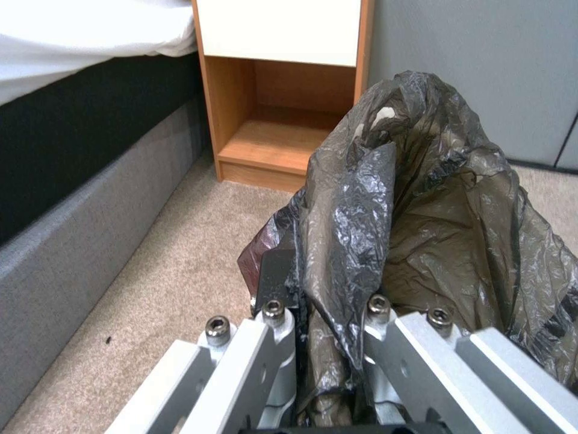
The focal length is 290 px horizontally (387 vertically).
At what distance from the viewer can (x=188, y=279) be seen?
64.5cm

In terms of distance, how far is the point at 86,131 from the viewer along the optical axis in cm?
51.3

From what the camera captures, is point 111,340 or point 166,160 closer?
point 111,340

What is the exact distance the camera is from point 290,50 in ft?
2.23

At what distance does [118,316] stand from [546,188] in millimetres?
1101

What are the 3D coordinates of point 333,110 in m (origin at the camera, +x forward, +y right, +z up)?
(0.995, 0.156, 0.279)

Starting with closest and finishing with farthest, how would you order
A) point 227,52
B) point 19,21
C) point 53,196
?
1. point 19,21
2. point 53,196
3. point 227,52

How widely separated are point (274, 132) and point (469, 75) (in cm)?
55.8

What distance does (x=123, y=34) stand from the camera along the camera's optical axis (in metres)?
0.51

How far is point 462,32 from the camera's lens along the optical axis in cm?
75.0

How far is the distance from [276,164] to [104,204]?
41.5cm

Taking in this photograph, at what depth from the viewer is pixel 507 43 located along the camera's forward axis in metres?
0.74

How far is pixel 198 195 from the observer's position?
82.9 cm

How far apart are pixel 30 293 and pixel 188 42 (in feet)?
1.61

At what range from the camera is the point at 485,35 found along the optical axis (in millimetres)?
744

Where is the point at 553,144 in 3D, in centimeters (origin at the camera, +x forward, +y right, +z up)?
(82.6, 75.4, 16.2)

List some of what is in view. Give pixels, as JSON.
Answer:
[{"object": "crinkled black bag", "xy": [433, 199]}]

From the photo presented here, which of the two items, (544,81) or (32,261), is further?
(544,81)
